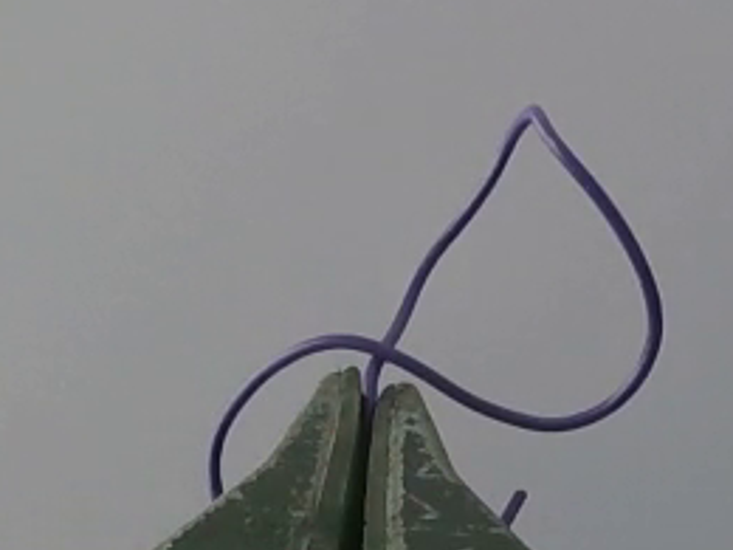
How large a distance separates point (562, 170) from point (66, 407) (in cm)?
30.9

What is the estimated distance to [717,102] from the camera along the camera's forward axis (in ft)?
2.147

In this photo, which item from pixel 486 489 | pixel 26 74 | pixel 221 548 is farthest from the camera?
pixel 486 489

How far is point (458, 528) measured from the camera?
0.092 meters

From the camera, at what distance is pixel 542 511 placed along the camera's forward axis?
2.114ft

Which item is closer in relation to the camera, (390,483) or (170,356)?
(390,483)

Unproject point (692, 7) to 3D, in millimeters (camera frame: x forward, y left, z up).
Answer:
(652, -195, 161)

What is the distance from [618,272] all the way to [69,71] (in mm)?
331

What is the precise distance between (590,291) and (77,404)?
297mm

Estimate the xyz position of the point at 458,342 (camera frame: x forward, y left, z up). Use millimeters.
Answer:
(636, -53, -39)

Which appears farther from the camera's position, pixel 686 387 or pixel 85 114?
pixel 686 387

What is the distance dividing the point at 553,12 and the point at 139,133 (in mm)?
247

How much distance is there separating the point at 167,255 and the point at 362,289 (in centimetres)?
10.9

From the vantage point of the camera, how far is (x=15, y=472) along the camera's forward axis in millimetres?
604

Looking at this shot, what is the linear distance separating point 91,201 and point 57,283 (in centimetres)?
4.8

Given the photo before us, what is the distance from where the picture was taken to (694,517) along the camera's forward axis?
2.150ft

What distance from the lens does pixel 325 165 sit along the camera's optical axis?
2.043 ft

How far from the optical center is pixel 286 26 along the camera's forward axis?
0.619m

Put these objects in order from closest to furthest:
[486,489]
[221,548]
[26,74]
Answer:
1. [221,548]
2. [26,74]
3. [486,489]

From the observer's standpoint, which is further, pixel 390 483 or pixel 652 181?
pixel 652 181

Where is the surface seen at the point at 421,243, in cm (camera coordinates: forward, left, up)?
(63.0, -3.2, 1.8)

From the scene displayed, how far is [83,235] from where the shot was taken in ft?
1.987

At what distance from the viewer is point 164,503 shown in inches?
24.18
